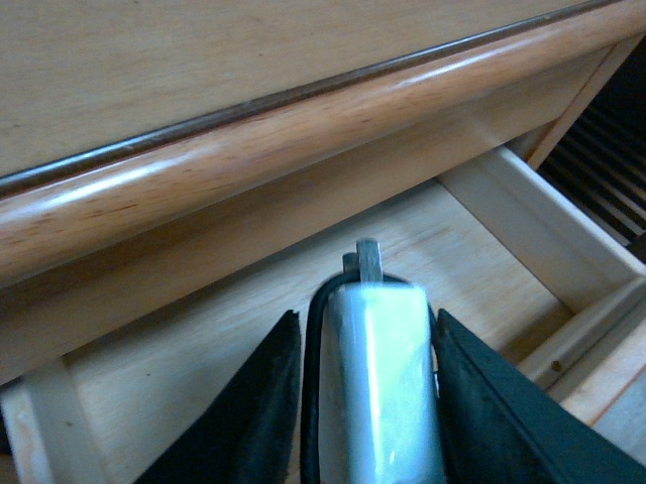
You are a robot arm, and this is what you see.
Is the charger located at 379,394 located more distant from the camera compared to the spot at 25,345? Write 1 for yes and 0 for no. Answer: 0
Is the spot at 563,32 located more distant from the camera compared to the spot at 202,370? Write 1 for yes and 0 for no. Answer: 0
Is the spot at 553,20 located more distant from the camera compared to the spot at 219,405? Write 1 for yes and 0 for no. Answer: 1
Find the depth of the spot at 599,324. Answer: 24.9 centimeters or so.
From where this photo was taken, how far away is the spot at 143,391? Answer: 25.2 centimeters or so.
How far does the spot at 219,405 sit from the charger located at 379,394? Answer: 3.1 centimeters
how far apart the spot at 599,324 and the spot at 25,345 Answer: It comes to 29.6 centimeters.
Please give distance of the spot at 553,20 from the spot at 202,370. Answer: Estimated: 27.0 centimeters.
